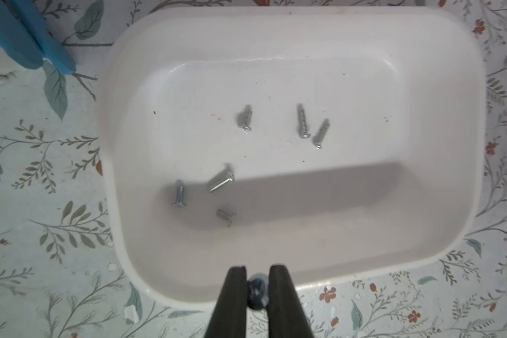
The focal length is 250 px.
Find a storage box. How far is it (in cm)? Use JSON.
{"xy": [462, 110], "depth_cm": 18.4}
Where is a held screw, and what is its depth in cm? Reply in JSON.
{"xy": [257, 293], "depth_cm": 7.5}
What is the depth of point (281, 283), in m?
0.078
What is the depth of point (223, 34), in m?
0.155
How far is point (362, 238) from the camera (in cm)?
20.4
